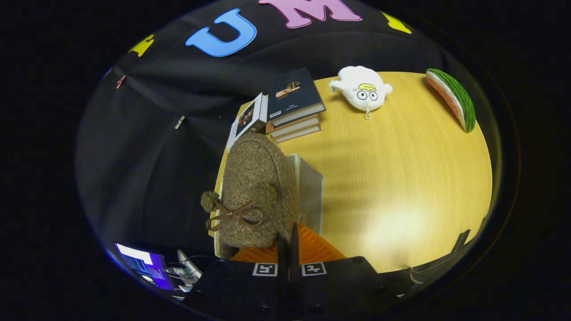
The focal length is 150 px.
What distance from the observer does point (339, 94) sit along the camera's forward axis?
47.1cm

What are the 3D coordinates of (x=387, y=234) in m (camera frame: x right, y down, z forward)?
(0.226, 0.180, 0.246)

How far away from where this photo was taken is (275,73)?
1.917 ft

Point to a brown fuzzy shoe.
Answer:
[258,191]

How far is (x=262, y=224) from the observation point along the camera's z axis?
0.105m

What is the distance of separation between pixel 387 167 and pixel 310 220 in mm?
240

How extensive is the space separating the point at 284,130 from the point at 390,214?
39.3 centimetres

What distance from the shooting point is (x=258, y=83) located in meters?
0.644

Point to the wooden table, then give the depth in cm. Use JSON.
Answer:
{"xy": [401, 178], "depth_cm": 27.8}

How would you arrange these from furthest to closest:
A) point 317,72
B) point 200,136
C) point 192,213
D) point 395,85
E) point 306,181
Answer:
1. point 200,136
2. point 192,213
3. point 317,72
4. point 395,85
5. point 306,181

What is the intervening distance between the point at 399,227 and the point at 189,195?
1041mm

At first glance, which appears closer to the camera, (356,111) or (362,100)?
(362,100)

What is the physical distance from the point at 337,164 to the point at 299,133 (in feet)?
0.555

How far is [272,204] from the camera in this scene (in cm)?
11.4

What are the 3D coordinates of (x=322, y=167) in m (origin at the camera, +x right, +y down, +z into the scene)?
(0.092, 0.005, 0.402)

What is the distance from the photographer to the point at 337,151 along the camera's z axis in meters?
0.396

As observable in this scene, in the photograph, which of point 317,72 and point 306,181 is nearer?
point 306,181

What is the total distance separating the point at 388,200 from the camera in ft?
0.916

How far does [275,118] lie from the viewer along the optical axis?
1.258ft
